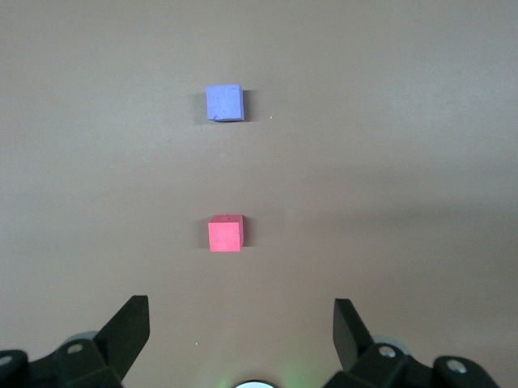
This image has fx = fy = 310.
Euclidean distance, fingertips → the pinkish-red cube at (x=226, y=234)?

~44.4 centimeters

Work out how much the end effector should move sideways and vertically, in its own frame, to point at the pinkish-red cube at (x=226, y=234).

left 5.8 centimeters, down 4.8 centimeters

